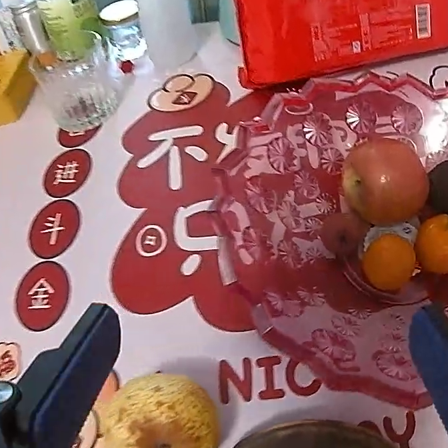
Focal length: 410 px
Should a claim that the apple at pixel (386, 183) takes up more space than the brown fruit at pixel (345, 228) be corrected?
No.
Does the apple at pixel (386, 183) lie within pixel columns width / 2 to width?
Yes.
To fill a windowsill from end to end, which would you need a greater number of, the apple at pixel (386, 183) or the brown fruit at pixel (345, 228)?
The brown fruit.
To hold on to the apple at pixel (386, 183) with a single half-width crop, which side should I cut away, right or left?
Left.
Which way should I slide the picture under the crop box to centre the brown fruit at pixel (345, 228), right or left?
Left.
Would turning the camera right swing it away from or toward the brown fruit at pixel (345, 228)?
Toward.
